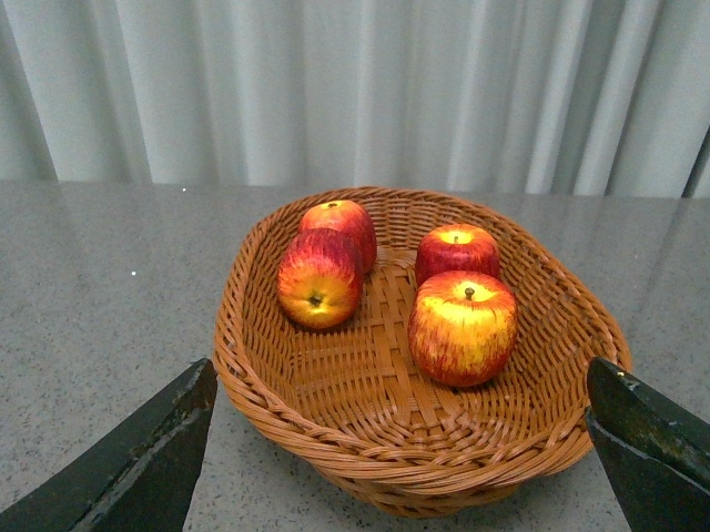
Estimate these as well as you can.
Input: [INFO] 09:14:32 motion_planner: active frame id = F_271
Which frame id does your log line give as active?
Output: The active frame id is F_271.
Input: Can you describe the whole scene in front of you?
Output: A round, woven brown basket sits on a speckled grey surface with four red and yellow apples inside. Two dark gripper fingers reach in from the lower left and right edges. Pale, pleated curtains hang in the background.
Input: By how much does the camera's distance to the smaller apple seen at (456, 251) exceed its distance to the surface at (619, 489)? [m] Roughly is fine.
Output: Around 0.24 m.
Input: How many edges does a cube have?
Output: Twelve edges
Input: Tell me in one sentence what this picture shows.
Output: It shows four apples in a wicker basket on a grey surface, with my dark gripper fingers at the sides and a pale curtain behind.
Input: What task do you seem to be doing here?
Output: Picking or placing apples in a basket
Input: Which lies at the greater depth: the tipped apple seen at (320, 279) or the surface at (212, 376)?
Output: The tipped apple seen at (320, 279).
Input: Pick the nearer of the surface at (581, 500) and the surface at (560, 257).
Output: The surface at (581, 500).
